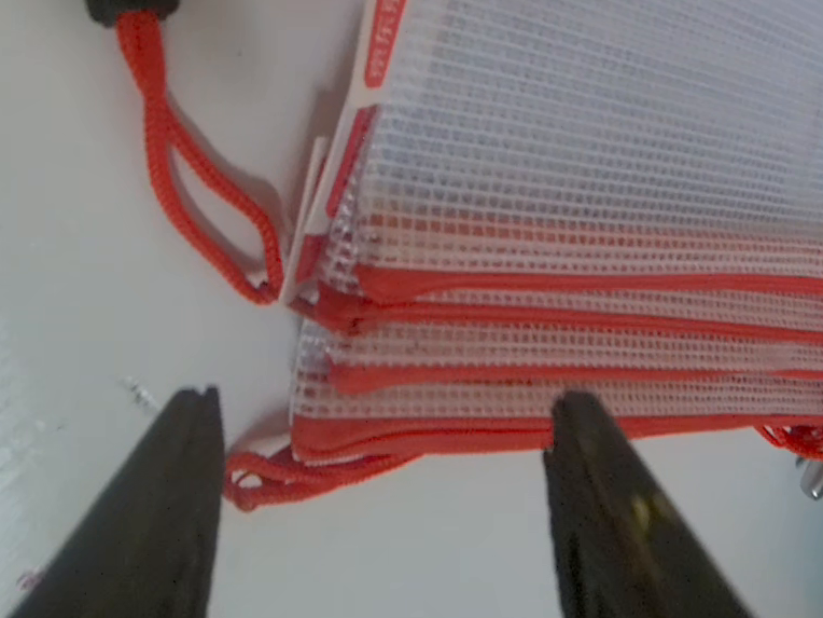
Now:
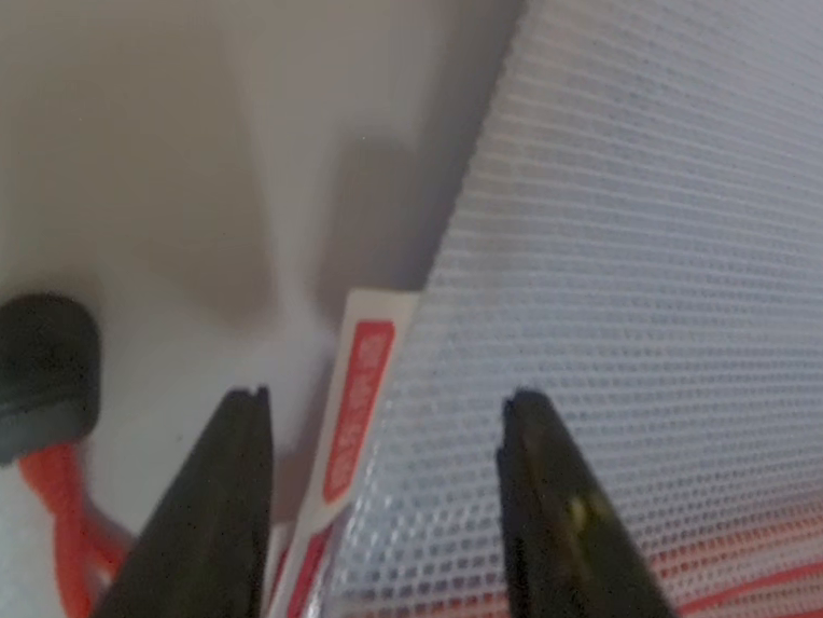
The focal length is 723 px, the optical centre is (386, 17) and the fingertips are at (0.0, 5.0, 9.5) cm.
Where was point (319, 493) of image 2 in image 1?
[361, 79]
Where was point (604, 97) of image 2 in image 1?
out of view
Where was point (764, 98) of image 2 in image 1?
out of view
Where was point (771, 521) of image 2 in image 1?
[736, 231]
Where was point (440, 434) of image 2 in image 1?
[454, 62]
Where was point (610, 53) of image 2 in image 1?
out of view
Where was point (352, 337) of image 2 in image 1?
out of view
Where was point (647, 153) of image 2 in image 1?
out of view
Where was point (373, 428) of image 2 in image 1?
[401, 36]
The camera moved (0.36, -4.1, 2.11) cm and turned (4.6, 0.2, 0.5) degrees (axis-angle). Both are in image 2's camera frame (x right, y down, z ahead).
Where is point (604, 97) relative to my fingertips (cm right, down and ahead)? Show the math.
Match in image 1: out of view, so can't triangulate
Estimated depth ≈ 11.9 cm
Right of the camera = (x - centre x) · depth / focal length = (604 - 386) · 11.9 / 723 = 3.6 cm
Down from the camera = (y - centre y) · depth / focal length = (97 - 17) · 11.9 / 723 = 1.3 cm
Offset = (right, down, depth) - fingertips = (3.6, 1.3, 11.9) - (0.0, 5.0, 9.5) = (3.6, -3.7, 2.4) cm
Would the fingertips close on that exact spot? no
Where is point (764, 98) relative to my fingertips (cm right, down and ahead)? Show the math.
Match in image 1: out of view, so can't triangulate
Estimated depth ≈ 14.1 cm
Right of the camera = (x - centre x) · depth / focal length = (764 - 386) · 14.1 / 723 = 7.4 cm
Down from the camera = (y - centre y) · depth / focal length = (98 - 17) · 14.1 / 723 = 1.6 cm
Offset = (right, down, depth) - fingertips = (7.4, 1.6, 14.1) - (0.0, 5.0, 9.5) = (7.4, -3.4, 4.6) cm
Would the fingertips close on that exact spot? no
